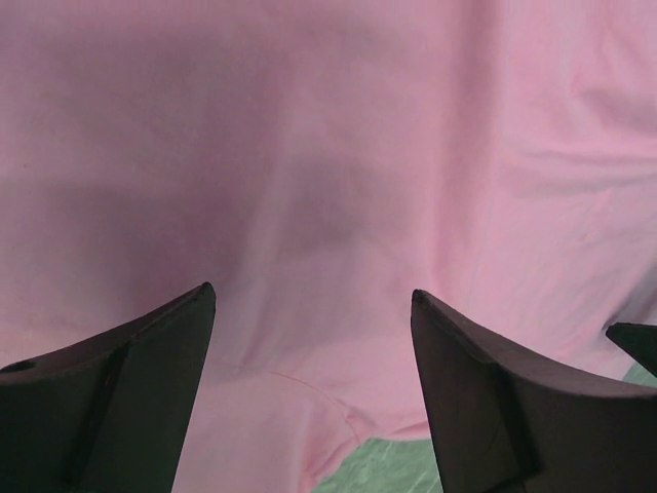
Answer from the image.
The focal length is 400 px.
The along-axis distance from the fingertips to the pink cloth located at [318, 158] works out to 6 cm.
